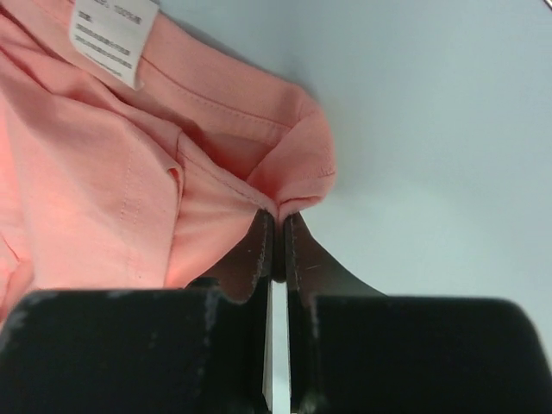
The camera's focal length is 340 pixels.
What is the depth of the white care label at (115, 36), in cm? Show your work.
Actual span ≈ 3.2 cm
Edge pixels: (71, 24), (144, 45)
Span in pixels = √((144 − 71)² + (45 − 24)²) = 76 px
Distance from the camera = focal length × actual span / span in pixels = 340 × 3.2 / 76 = 14.3 cm
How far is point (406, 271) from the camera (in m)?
0.17
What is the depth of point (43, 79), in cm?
16.0
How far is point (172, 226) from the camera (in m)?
0.18
